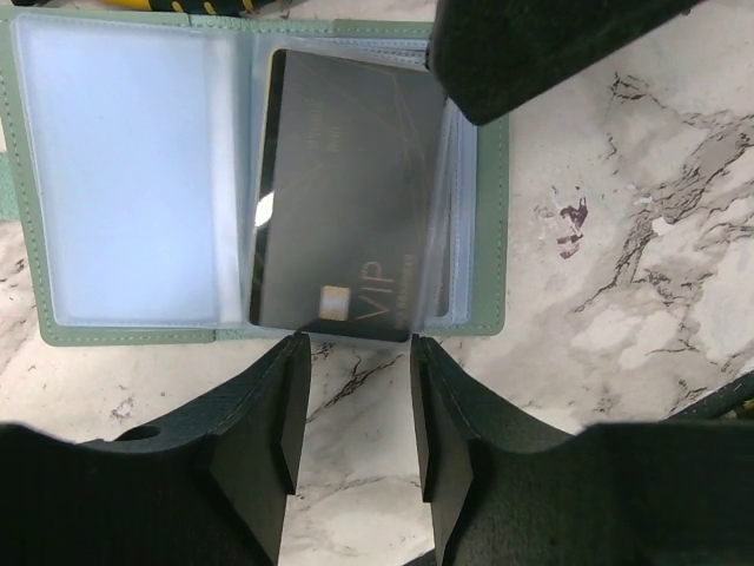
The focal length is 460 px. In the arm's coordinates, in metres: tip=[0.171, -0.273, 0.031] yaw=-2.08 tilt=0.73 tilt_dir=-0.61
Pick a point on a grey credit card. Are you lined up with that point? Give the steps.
Grey credit card: pixel (351, 132)
Spot straight below the gripper: (359, 344)
Offset right in the image ≈ -0.002 m
Offset up in the image ≈ 0.067 m
Image right, in the arm's axes = (cos(yaw), sin(yaw)) = (cos(-2.08), sin(-2.08)) = (-0.487, -0.873)
Image up, in the arm's axes = (-sin(yaw), cos(yaw)) = (0.873, -0.487)
Move = offset right · image right + offset up · image up = -0.002 · (-0.487, -0.873) + 0.067 · (0.873, -0.487) = (0.059, -0.031) m
Target = tip + move = (0.171, -0.273) + (0.059, -0.031) = (0.230, -0.304) m
Distance to move = √(0.059² + (-0.031)²) = 0.067 m
Lined up (within 0.02 m)? 0.067 ≥ 0.02, so no
